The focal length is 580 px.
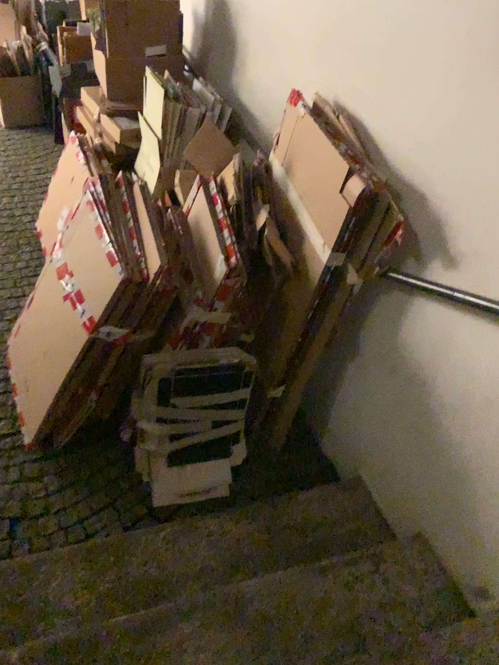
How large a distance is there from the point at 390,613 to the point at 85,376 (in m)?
1.24

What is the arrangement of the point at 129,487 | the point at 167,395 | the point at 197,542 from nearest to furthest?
1. the point at 197,542
2. the point at 167,395
3. the point at 129,487

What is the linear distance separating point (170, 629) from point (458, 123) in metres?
1.50

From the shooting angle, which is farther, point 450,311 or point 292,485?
point 292,485

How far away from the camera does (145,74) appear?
259 centimetres

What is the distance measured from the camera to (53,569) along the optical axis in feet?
5.78

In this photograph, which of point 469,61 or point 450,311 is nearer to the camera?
point 469,61

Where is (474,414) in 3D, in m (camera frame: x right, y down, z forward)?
(0.59, 0.21, 1.51)

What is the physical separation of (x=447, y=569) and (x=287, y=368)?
0.83 metres

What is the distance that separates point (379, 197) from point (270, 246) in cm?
45

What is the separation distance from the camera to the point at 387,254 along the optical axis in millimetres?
1729

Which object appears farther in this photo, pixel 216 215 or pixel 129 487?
pixel 129 487

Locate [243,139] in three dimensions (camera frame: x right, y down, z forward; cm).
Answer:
(-3, -83, 250)

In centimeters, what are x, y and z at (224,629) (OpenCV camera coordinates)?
(-7, 80, 157)

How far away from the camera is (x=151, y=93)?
8.35 feet

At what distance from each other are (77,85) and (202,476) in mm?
2404

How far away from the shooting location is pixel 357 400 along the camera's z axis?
2039mm

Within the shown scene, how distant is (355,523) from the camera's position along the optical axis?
2021 mm

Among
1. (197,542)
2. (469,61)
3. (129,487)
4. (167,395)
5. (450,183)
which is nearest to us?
(469,61)

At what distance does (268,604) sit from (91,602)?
509 mm

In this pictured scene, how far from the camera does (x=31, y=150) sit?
3884mm

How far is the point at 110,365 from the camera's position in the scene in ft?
6.73

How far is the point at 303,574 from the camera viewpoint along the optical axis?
5.59 ft
